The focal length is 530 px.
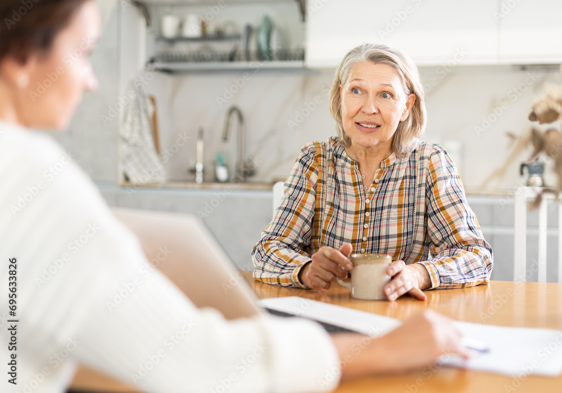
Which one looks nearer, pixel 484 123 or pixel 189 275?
pixel 189 275

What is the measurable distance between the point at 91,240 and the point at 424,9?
2.83m

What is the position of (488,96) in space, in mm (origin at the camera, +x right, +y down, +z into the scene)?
(1240, -599, 3178)

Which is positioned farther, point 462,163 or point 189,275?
point 462,163

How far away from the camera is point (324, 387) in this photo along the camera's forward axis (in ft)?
1.60

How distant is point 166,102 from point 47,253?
337cm

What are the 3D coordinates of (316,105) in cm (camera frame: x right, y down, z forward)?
(23, -59, 343)

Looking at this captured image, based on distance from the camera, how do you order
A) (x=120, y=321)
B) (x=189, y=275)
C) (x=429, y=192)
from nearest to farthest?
1. (x=120, y=321)
2. (x=189, y=275)
3. (x=429, y=192)

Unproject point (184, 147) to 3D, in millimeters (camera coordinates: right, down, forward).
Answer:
(-663, -337, 3641)

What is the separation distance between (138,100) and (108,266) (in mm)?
3019

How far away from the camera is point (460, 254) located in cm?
120

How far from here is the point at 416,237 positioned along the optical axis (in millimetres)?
1422

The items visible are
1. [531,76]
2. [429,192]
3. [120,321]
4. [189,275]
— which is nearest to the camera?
[120,321]

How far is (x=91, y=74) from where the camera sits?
47cm

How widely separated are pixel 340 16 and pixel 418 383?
270cm

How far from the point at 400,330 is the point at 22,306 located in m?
0.37

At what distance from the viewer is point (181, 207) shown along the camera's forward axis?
3043 mm

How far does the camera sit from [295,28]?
338 cm

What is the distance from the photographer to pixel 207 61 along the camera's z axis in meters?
3.44

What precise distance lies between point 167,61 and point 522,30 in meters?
2.11

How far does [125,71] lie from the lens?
3.21 metres

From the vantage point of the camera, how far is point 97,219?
392 millimetres

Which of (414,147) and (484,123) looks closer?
(414,147)
